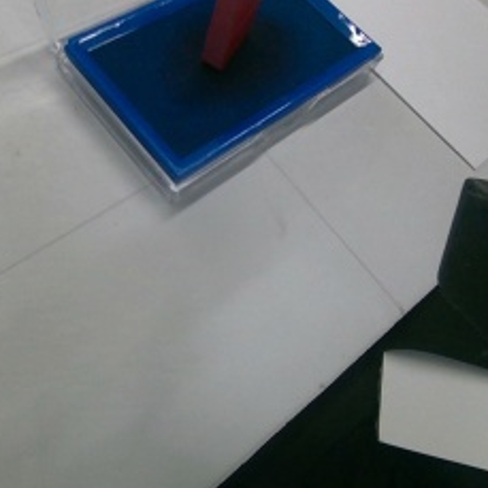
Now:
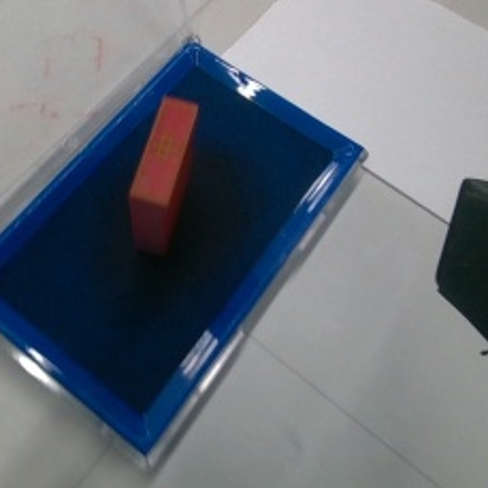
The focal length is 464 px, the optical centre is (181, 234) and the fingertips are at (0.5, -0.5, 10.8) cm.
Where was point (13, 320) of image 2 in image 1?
[102, 77]
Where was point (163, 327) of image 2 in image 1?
[208, 112]
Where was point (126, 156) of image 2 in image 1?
[207, 6]
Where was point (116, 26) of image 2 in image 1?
out of view
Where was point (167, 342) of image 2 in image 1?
[208, 122]
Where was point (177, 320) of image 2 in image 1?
[219, 112]
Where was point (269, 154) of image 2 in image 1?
[309, 34]
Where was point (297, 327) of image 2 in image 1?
[302, 156]
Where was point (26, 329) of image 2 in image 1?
[109, 84]
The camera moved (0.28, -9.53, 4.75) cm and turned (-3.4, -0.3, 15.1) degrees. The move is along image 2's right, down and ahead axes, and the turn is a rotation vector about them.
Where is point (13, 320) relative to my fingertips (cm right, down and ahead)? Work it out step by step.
Match in image 1: (102, 77)
Lens distortion: small
Corrected for the turn = (102, 77) rotated by (3.4, 0.3, -15.1) degrees = (60, 73)
Parallax in y = 73 - 320 = -247 px
Pixels from centre = 73 - 234 = -161 px
Depth = (focal length * move down - pixels from centre * move ahead) / parallax = (464 * (-9.53) - (-161) * 4.75) / (-247) = (-4421.92 - (-764.75)) / (-247) = -3657.17 / (-247) = 14.8 cm
Right of the camera = (x - centre x) * depth / focal length = (13 - 181) * 14.8 / 464 = -5.4 cm
Down from the camera = (y - centre y) * depth / focal length = (320 - 234) * 14.8 / 464 = 2.7 cm
From the fingertips = (right, down, depth) - fingertips = (-5.4, 2.7, 14.8) - (0.5, -0.5, 10.8) = (-5.9, 3.2, 4.0) cm
Between the fingers? no
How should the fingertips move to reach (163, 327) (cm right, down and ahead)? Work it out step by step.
Match in image 1: (208, 112)
Lens distortion: small
Corrected for the turn = (208, 112) rotated by (3.4, 0.3, -15.1) degrees = (174, 79)
Parallax in y = 79 - 327 = -248 px
Pixels from centre = 79 - 234 = -155 px
Depth = (focal length * move down - pixels from centre * move ahead) / parallax = (464 * (-9.53) - (-155) * 4.75) / (-248) = (-4421.92 - (-736.25)) / (-248) = -3685.67 / (-248) = 14.9 cm
Right of the camera = (x - centre x) * depth / focal length = (163 - 181) * 14.9 / 464 = -0.6 cm
Down from the camera = (y - centre y) * depth / focal length = (327 - 234) * 14.9 / 464 = 3.0 cm
From the fingertips = (right, down, depth) - fingertips = (-0.6, 3.0, 14.9) - (0.5, -0.5, 10.8) = (-1.1, 3.5, 4.1) cm
Between the fingers? no
